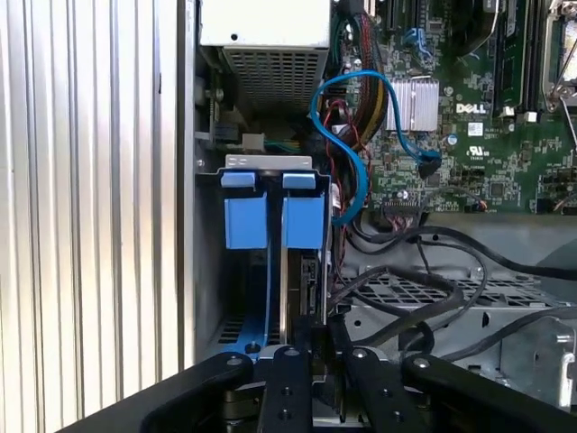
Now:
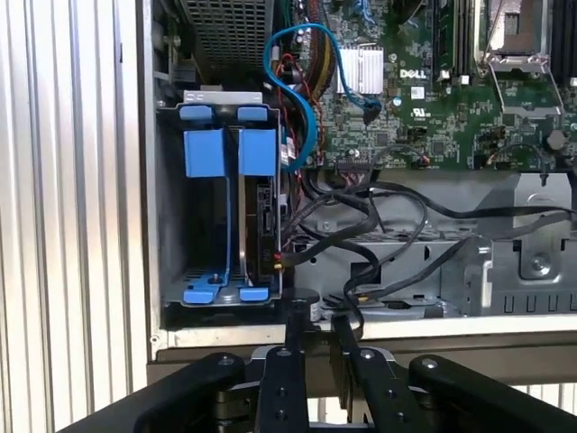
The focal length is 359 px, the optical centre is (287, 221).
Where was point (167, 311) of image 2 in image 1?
hidden
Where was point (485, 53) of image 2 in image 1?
[556, 85]
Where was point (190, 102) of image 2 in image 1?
[232, 167]
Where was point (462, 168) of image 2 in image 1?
[524, 212]
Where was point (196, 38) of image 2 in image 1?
[239, 83]
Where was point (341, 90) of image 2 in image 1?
[390, 128]
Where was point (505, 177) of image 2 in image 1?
[572, 223]
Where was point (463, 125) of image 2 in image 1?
[527, 165]
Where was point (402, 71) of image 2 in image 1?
[459, 106]
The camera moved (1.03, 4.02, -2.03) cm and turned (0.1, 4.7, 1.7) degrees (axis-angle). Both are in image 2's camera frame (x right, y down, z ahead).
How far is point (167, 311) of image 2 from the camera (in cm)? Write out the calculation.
In image 1: hidden, so can't triangulate
Depth by eye ≈ 20.0 cm
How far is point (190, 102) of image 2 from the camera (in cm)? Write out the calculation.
In image 1: (232, 167)
Lens distortion: small
Without the rotation = (232, 167) rotated by (-0.1, -4.7, -1.7) degrees = (200, 169)
Shift in y = 169 − 102 = 67 px
Pixels from centre = 169 − 221 = -52 px
Depth = (focal length × move down − pixels from centre × move ahead) / shift = (359 × 4.02 − (-52) × (-2.03)) / 67 = (1443.18 − 105.56) / 67 = 1337.62 / 67 = 20.0 cm
